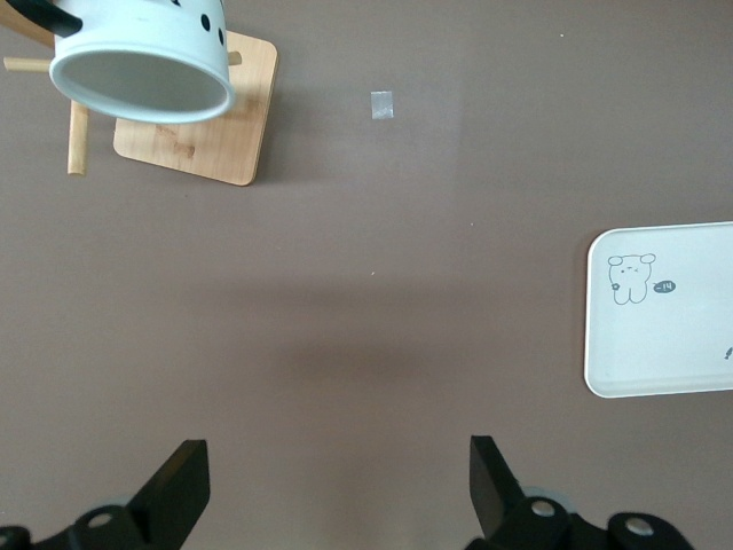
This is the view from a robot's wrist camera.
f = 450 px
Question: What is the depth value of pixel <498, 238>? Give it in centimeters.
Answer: 53.8 cm

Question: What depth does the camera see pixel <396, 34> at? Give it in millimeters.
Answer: 493 mm

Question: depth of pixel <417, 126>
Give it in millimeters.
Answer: 512 mm

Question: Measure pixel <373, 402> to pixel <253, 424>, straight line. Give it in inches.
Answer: 6.3 in

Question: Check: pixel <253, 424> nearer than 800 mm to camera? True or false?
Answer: true

